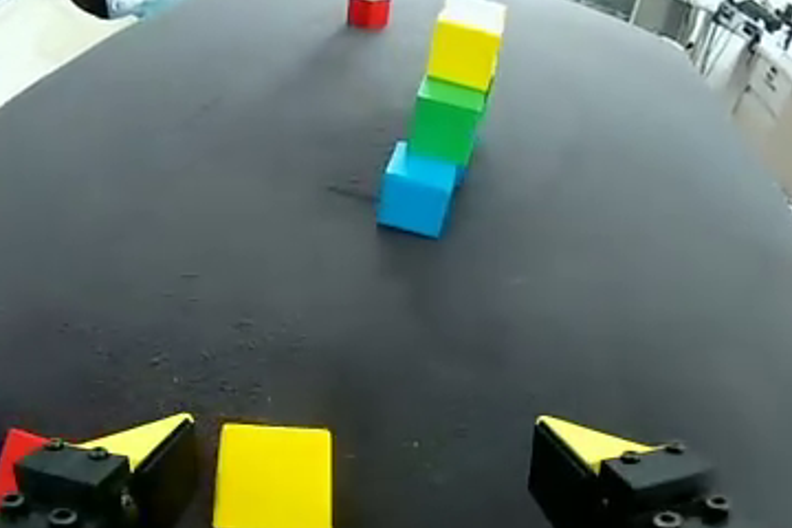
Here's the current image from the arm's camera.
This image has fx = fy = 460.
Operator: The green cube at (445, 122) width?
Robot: 0.029 meters
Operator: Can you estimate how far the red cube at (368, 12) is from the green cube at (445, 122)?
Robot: 0.265 meters
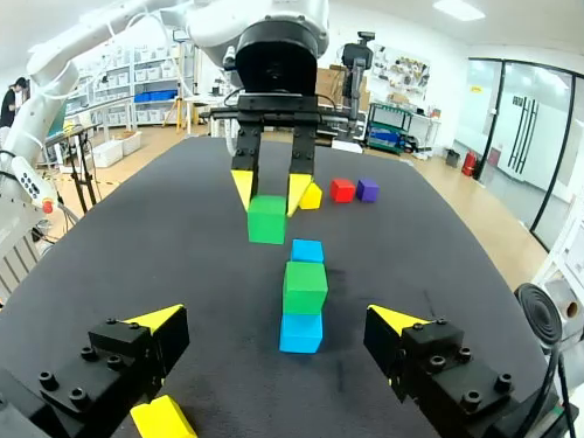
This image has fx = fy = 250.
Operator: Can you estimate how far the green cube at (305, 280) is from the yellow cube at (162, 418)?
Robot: 0.138 meters
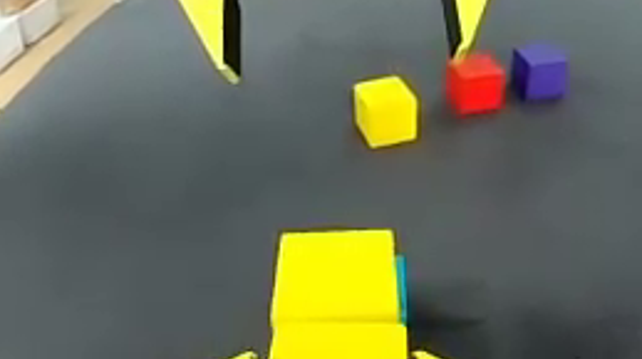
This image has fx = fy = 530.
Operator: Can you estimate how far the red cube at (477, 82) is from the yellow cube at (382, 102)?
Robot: 0.069 meters
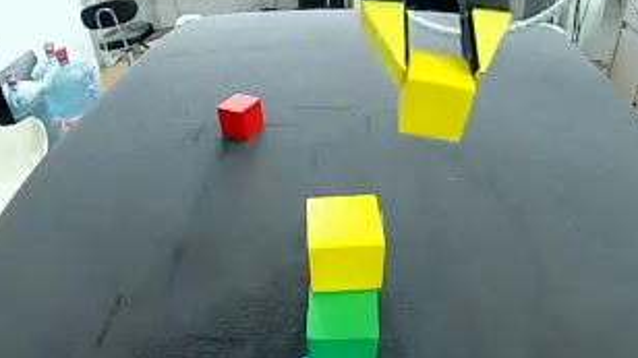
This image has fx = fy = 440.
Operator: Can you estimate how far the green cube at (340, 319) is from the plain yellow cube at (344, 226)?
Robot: 0.040 meters
